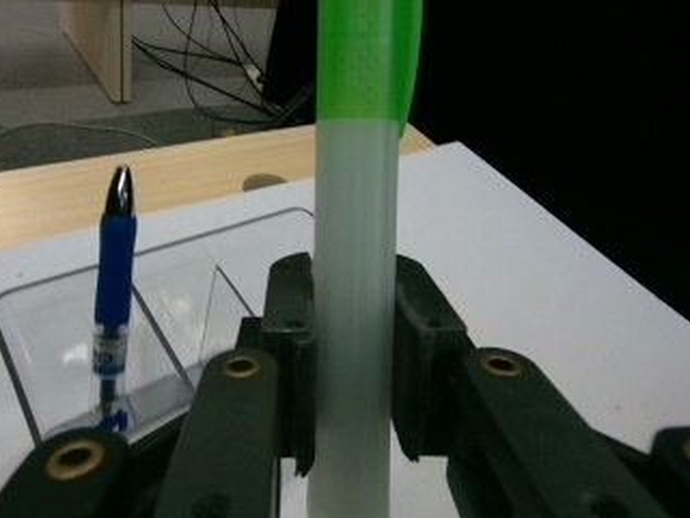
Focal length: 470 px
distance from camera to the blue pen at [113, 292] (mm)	149
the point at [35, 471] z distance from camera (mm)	51
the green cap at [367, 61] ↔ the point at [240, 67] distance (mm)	2127
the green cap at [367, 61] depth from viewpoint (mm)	75
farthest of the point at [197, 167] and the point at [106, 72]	point at [106, 72]
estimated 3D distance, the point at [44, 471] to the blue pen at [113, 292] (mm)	108
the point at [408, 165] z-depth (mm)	475
